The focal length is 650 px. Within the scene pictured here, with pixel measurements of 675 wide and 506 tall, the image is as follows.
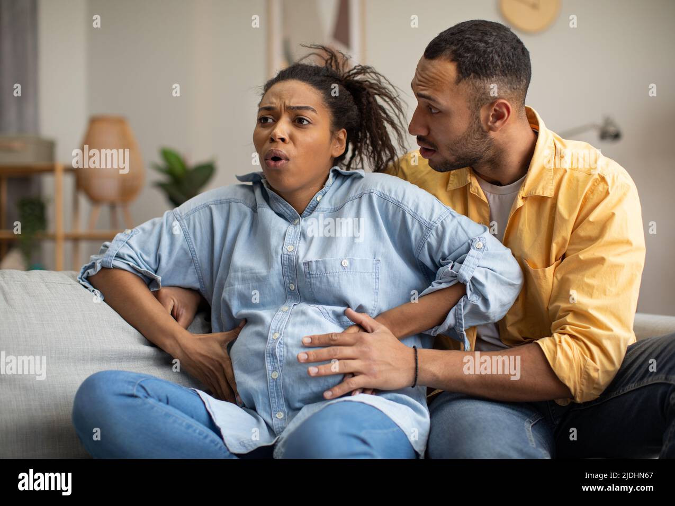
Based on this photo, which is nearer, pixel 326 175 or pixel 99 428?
pixel 99 428

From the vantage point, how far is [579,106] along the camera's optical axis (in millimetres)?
3478

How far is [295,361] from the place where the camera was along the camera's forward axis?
1228 millimetres

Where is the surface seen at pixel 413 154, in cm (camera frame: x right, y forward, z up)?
(19, 162, 25)

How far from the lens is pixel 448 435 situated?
1.18 metres

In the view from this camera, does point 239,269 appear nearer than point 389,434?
No

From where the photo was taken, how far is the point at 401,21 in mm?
3614

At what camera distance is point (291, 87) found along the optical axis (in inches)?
55.6

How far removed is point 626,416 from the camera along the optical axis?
1235 millimetres

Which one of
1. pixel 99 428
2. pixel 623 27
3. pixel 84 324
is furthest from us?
pixel 623 27

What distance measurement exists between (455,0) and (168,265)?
2.64 metres

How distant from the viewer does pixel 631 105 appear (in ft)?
11.3

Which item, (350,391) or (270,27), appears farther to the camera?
(270,27)

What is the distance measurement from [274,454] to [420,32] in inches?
114

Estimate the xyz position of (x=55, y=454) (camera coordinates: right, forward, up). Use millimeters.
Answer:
(-516, 1182, -368)

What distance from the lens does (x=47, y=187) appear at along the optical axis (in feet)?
13.6

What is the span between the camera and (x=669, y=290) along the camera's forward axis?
3.39 m

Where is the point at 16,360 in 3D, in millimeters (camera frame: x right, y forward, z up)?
(-596, 1200, -200)

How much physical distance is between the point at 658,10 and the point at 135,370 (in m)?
3.30

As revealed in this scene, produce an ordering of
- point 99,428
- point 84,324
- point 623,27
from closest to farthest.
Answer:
point 99,428 < point 84,324 < point 623,27

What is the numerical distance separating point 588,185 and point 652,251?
2372mm

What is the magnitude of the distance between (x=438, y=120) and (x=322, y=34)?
255cm

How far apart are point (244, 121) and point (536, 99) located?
68.1 inches
